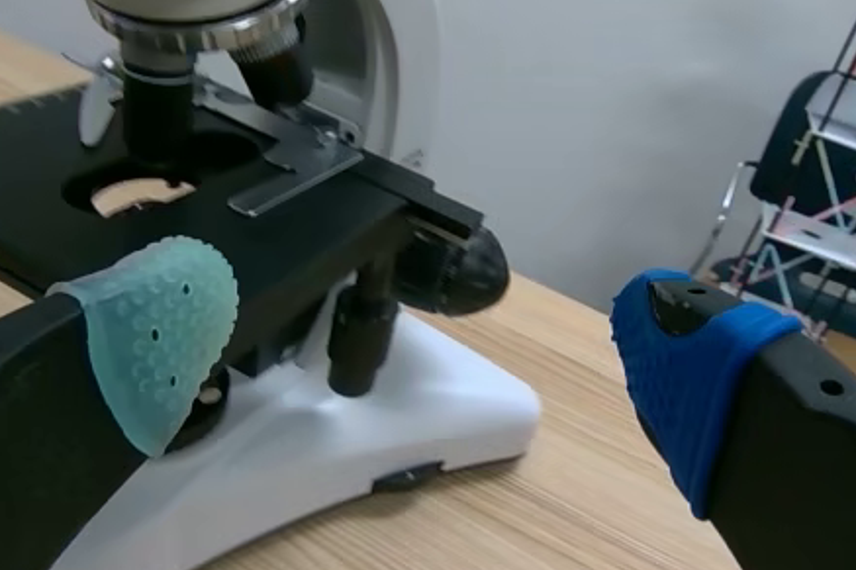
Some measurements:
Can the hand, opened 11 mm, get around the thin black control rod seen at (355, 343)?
No
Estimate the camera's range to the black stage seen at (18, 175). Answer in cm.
Around 24.3 cm
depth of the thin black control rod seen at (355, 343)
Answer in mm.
Around 335 mm
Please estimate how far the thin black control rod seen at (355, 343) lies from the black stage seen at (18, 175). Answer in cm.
Around 14.5 cm
